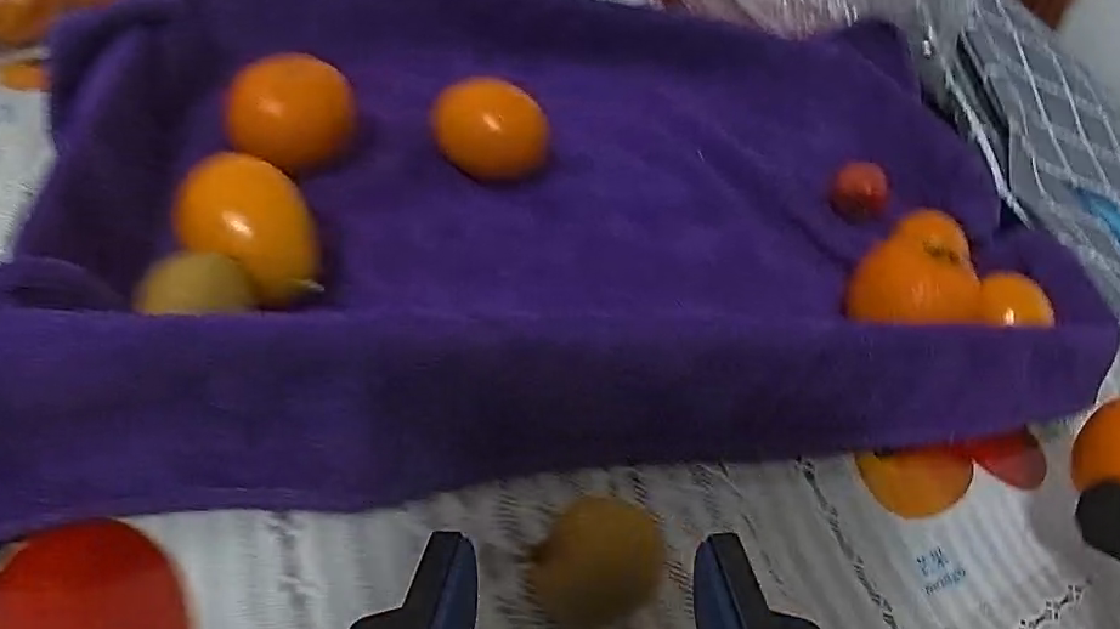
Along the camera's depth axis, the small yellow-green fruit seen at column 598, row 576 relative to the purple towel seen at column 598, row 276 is closer.
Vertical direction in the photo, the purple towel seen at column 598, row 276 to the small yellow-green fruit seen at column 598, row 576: down.
